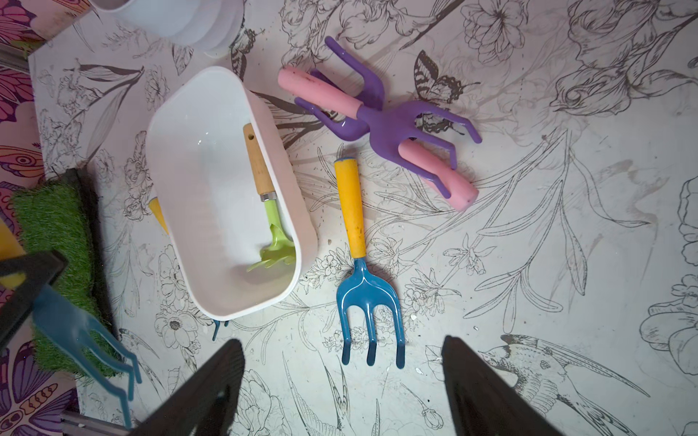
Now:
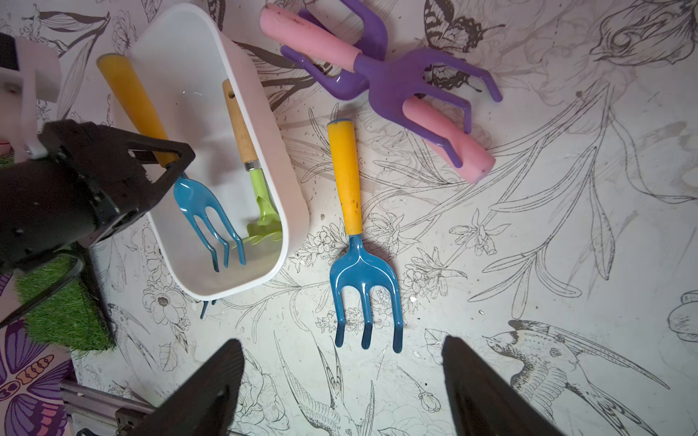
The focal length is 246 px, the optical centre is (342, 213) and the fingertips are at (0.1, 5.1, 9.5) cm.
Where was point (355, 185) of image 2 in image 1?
[359, 213]
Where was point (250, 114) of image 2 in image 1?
[269, 155]
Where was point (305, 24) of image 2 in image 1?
[316, 81]
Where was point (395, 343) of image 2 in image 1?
[398, 360]
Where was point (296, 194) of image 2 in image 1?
[306, 221]
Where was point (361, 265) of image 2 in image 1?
[365, 286]
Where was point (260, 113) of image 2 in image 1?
[275, 151]
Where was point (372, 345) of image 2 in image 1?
[376, 363]
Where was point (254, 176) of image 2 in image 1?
[268, 206]
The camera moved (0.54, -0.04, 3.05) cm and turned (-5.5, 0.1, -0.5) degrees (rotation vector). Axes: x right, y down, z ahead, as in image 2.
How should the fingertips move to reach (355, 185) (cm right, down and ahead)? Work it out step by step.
Match in image 1: (359, 213)
Lens distortion: small
Without the rotation = (359, 213) rotated by (5.5, -0.1, 0.5) degrees = (359, 189)
Disparity in x = 359 − 355 = 4 px, too small to triangulate
Estimated depth ≈ 23.2 cm
Right of the camera = (x − centre x) × depth ÷ focal length = (355 − 342) × 23.2 ÷ 246 = 1.2 cm
Down from the camera = (y − centre y) × depth ÷ focal length = (185 − 213) × 23.2 ÷ 246 = -2.6 cm
From the fingertips = (right, down, depth) − fingertips = (1.2, -2.6, 23.2) − (0.1, 5.1, 9.5) = (1.1, -7.7, 13.7) cm
Between the fingers? no
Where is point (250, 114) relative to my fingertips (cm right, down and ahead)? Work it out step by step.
Match in image 1: (269, 155)
Lens distortion: small
Without the rotation = (269, 155) rotated by (5.5, -0.1, 0.5) degrees = (267, 129)
Disparity in x = 267 − 250 = 17 px
Pixels from centre = 267 − 342 = -75 px
Depth = (focal length × move right − pixels from centre × move ahead) ÷ disparity = (246 × 0.54 − (-75) × 3.05) ÷ 17 = (132.84 − (-228.75)) ÷ 17 = 361.59 ÷ 17 = 21.3 cm
Right of the camera ≈ -8.0 cm
Down from the camera ≈ -8.0 cm
From the fingertips = (right, down, depth) − fingertips = (-8.0, -8.0, 21.3) − (0.1, 5.1, 9.5) = (-8.1, -13.1, 11.8) cm
Between the fingers? no
